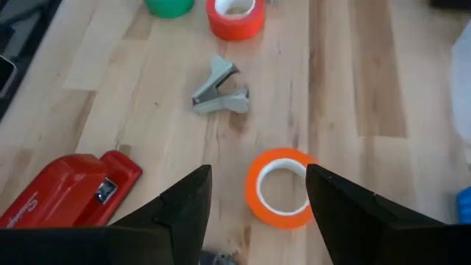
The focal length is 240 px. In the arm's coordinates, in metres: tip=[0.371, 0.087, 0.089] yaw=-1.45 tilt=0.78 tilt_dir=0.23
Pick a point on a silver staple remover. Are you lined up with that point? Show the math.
Silver staple remover: at (210, 101)
Where the gripper would land if lowered straight down: (266, 198)
Error right in the picture ≈ -0.049 m
Error up in the picture ≈ 0.088 m
Picture right, in the arm's axes = (cos(yaw), sin(yaw)) = (cos(-1.45), sin(-1.45)) = (0.121, -0.993)
Picture up, in the arm's axes = (-sin(yaw), cos(yaw)) = (0.993, 0.121)
Move = error right × picture right + error up × picture up = -0.049 × (0.121, -0.993) + 0.088 × (0.993, 0.121) = (0.081, 0.059) m
Target = tip + move = (0.371, 0.087) + (0.081, 0.059) = (0.452, 0.146) m
Length of the move = √(0.081² + 0.059²) = 0.100 m
Lined up (within 0.02 m)? 0.100 ≥ 0.02, so no
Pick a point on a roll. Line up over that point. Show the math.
Roll: at (236, 15)
Where the gripper would land if lowered straight down: (266, 198)
Error right in the picture ≈ -0.024 m
Error up in the picture ≈ 0.184 m
Picture right, in the arm's axes = (cos(yaw), sin(yaw)) = (cos(-1.45), sin(-1.45)) = (0.121, -0.993)
Picture up, in the arm's axes = (-sin(yaw), cos(yaw)) = (0.993, 0.121)
Move = error right × picture right + error up × picture up = -0.024 × (0.121, -0.993) + 0.184 × (0.993, 0.121) = (0.180, 0.046) m
Target = tip + move = (0.371, 0.087) + (0.180, 0.046) = (0.551, 0.133) m
Length of the move = √(0.180² + 0.046²) = 0.186 m
Lined up already (within 0.02 m)? 0.186 ≥ 0.02, so no
